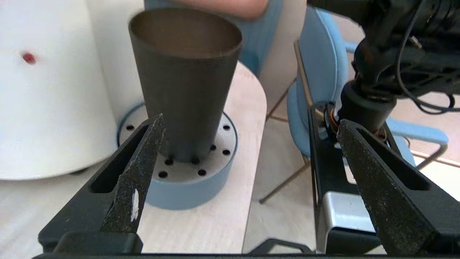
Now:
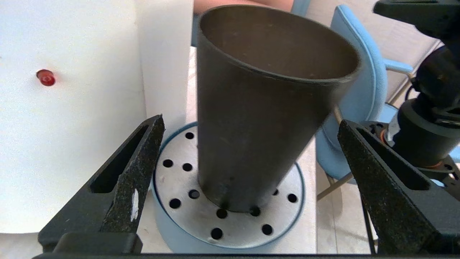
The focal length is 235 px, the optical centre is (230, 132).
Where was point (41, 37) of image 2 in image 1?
[23, 31]
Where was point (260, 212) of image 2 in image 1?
[199, 161]
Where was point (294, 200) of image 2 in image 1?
[227, 153]
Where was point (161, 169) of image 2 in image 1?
[125, 133]
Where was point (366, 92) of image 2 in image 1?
[329, 75]
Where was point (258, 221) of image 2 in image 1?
[197, 167]
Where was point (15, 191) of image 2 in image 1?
[11, 141]
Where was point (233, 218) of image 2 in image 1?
[177, 165]
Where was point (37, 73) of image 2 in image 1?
[21, 54]
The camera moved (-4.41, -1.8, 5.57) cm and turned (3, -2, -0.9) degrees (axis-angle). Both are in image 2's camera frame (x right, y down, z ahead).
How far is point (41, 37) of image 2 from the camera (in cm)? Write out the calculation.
Match in image 1: (23, 31)
Lens distortion: small
With the camera's turn undone = (23, 31) rotated by (-3, 2, 0.9) degrees = (43, 45)
Disparity in y = 45 − 37 = 8 px, too small to triangulate
Depth by eye ≈ 8.5 cm
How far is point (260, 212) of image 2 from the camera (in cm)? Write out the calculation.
Match in image 1: (199, 161)
Lens distortion: small
With the camera's turn undone = (199, 161) rotated by (-3, 2, 0.9) degrees = (207, 173)
Disparity in x = 207 − 260 = -53 px
Pixels from centre = 207 − 230 = -23 px
Depth = (focal length × move right − pixels from centre × move ahead) ÷ disparity = (235 × (-4.41) − (-23) × 5.57) ÷ (-53) = (-1036.35 − (-128.11)) ÷ (-53) = -908.24 ÷ (-53) = 17.1 cm
